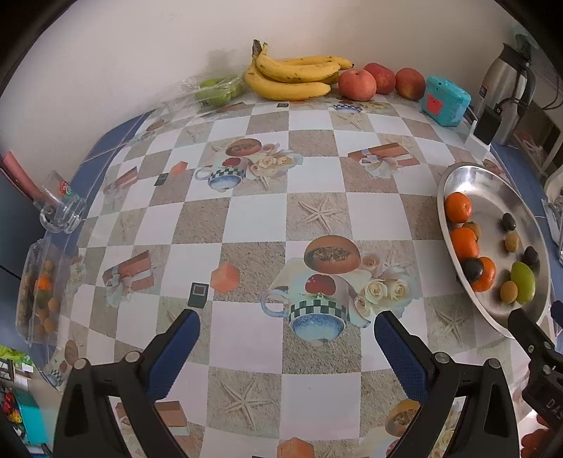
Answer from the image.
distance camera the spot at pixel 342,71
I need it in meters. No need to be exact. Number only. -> 0.33
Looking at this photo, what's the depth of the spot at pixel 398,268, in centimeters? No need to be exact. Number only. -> 19
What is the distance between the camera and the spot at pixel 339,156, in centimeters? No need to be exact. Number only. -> 26
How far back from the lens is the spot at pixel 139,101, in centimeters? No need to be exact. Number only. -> 41
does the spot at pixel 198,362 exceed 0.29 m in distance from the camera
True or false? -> False
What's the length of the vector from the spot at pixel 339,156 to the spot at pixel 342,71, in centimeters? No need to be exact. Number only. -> 26
